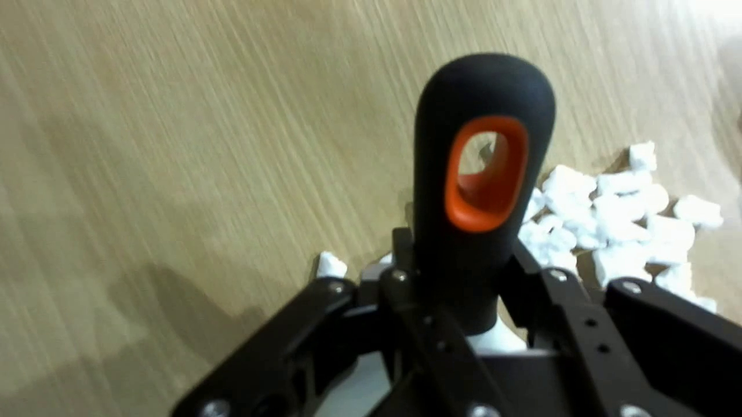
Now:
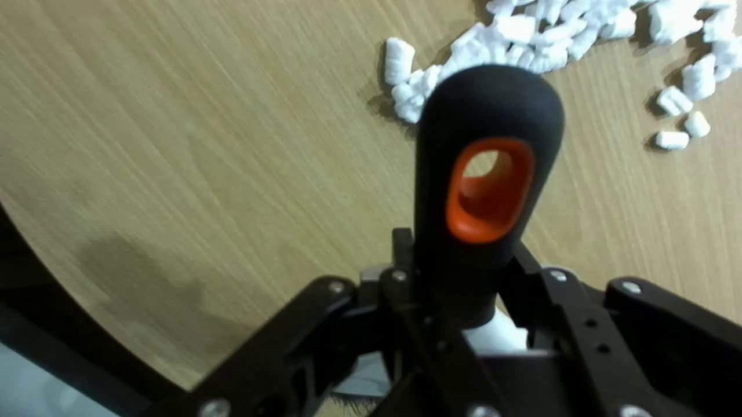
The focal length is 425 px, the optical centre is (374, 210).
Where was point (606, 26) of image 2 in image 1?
hidden
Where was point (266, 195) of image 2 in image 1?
[157, 391]
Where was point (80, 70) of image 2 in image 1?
[7, 237]
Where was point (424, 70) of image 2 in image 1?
hidden
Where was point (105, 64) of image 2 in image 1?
[32, 235]
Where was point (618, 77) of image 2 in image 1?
hidden
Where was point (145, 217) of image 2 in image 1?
[20, 394]
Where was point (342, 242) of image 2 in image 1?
out of view
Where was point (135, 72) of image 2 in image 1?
[58, 246]
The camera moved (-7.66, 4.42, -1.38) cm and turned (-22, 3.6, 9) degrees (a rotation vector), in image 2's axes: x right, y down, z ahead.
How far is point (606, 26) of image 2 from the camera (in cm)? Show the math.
In image 1: hidden, so can't triangulate
Depth ≈ 30.5 cm
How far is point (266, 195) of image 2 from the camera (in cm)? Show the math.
In image 1: (157, 391)
Lens distortion: small
With the camera's turn undone = (157, 391) rotated by (22, -3.6, -9) degrees = (162, 252)
Disparity in x = 162 − 266 = -104 px
Pixels from centre = 162 − 374 = -212 px
Depth = (focal length × move right − pixels from centre × move ahead) / disparity = (425 × (-7.66) − (-212) × (-1.38)) / (-104) = (-3255.5 − 292.56) / (-104) = -3548.06 / (-104) = 34.1 cm
